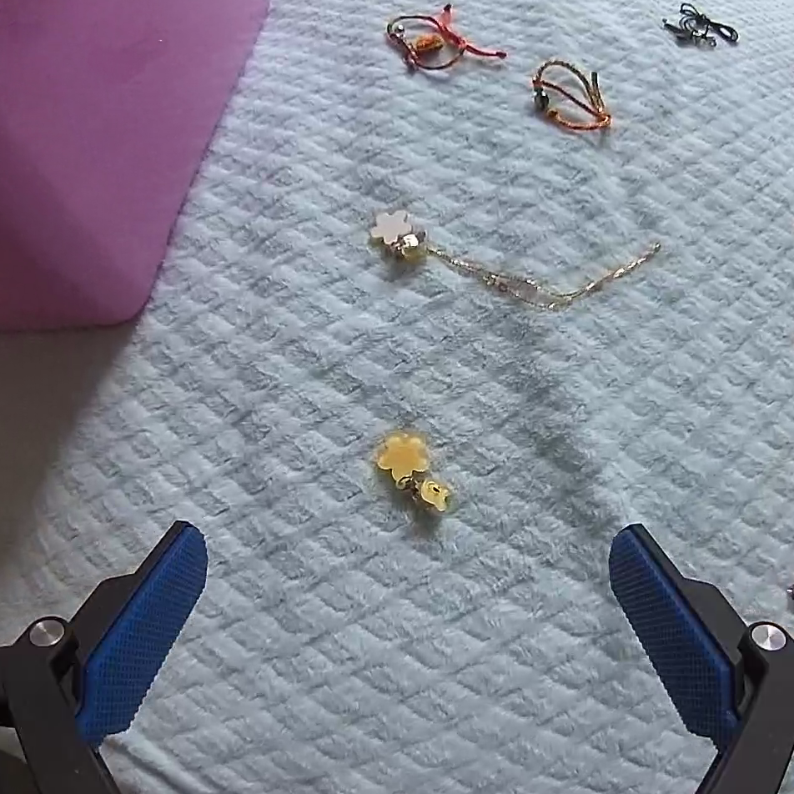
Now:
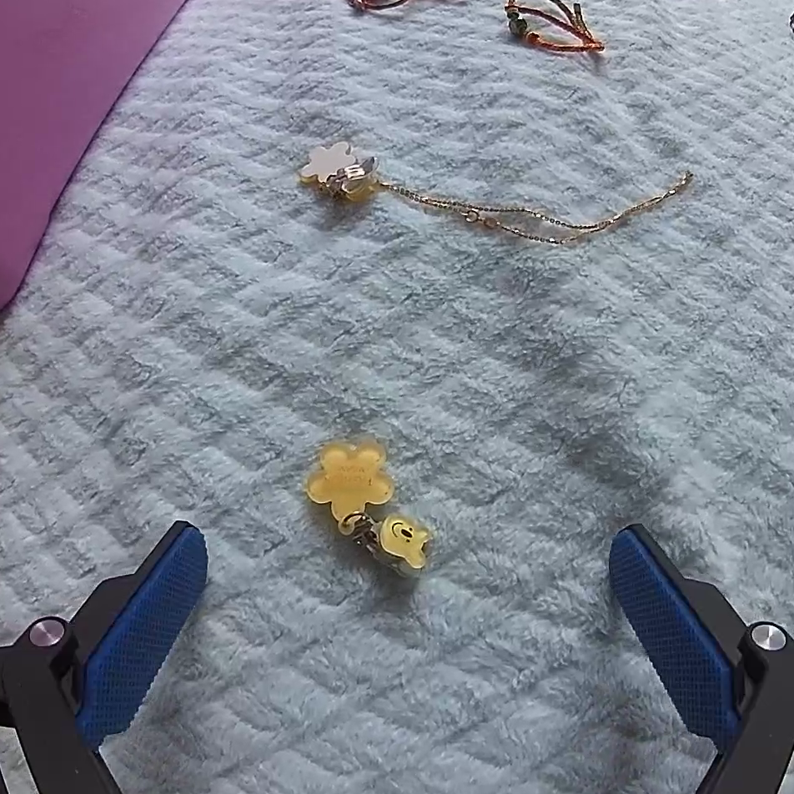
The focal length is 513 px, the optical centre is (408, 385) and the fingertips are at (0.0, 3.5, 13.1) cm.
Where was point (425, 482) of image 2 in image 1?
[449, 460]
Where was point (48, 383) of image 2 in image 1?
[183, 379]
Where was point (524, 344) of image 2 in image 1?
[517, 375]
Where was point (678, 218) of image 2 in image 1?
[642, 282]
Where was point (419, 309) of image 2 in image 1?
[451, 347]
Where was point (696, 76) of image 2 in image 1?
[687, 144]
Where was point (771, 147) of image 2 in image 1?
[739, 213]
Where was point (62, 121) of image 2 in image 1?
[167, 156]
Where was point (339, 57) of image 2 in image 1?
[396, 124]
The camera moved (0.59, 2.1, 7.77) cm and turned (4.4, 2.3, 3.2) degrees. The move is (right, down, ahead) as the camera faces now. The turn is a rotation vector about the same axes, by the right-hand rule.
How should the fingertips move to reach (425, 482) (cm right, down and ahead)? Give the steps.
In image 1: (449, 460)
Lens distortion: small
Without the rotation = (449, 460) rotated by (-4.4, -2.3, -3.2) degrees = (434, 499)
Shift in y = 499 − 482 = 17 px
Pixels from centre = 499 − 385 = 114 px
Depth = (focal length × move down − pixels from centre × move ahead) ÷ shift = (513 × 2.1 − 114 × 7.77) ÷ 17 = (1077.3 − 885.78) ÷ 17 = 191.52 ÷ 17 = 11.3 cm
Right of the camera = (x − centre x) × depth ÷ focal length = (425 − 408) × 11.3 ÷ 513 = 0.4 cm
Down from the camera = (y − centre y) × depth ÷ focal length = (482 − 385) × 11.3 ÷ 513 = 2.1 cm
From the fingertips = (right, down, depth) − fingertips = (0.4, 2.1, 11.3) − (0.0, 3.5, 13.1) = (0.4, -1.4, -1.8) cm
Would the fingertips close on that exact spot? maybe
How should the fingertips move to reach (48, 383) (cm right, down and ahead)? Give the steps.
In image 1: (183, 379)
Lens distortion: too large to triangulate
Depth by eye ≈ 13.7 cm
Right of the camera ≈ -11.7 cm
Down from the camera ≈ -0.1 cm
From the fingertips = (right, down, depth) − fingertips = (-11.7, -0.1, 13.7) − (0.0, 3.5, 13.1) = (-11.7, -3.6, 0.6) cm
Would the fingertips close on that exact spot? no
